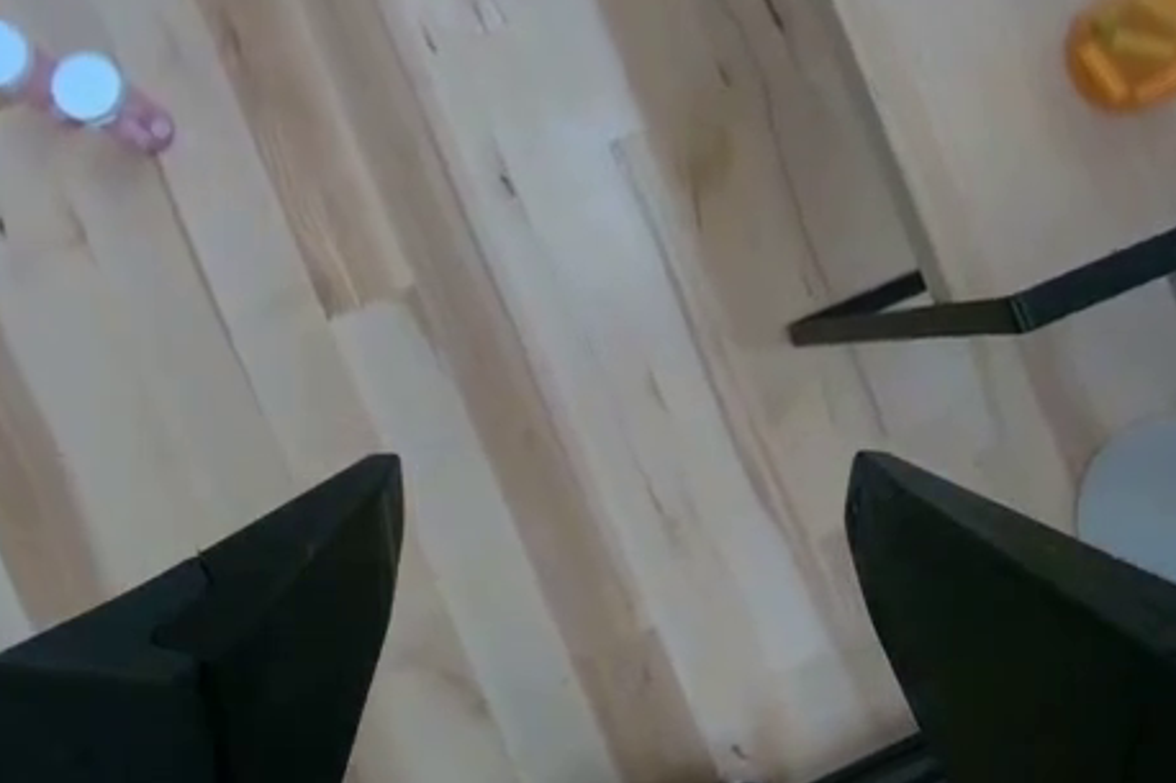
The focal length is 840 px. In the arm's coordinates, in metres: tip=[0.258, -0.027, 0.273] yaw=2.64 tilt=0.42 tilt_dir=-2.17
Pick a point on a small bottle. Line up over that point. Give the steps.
Small bottle: at (98, 101)
Where the gripper would land: (544, 422)
Error right in the image ~ -0.178 m
Error up in the image ~ 0.126 m
Image right, in the arm's axes = (cos(yaw), sin(yaw)) = (cos(2.64), sin(2.64)) = (-0.877, 0.481)
Image up, in the arm's axes = (-sin(yaw), cos(yaw)) = (-0.481, -0.877)
Move = error right * image right + error up * image up = -0.178 * (-0.877, 0.481) + 0.126 * (-0.481, -0.877) = (0.096, -0.196) m
Goal = tip + move = (0.258, -0.027) + (0.096, -0.196) = (0.354, -0.223) m
Length of the move = sqrt(0.096**2 + (-0.196)**2) = 0.218 m
Lined up to begin with (within 0.02 m)? 0.218 >= 0.02, so no
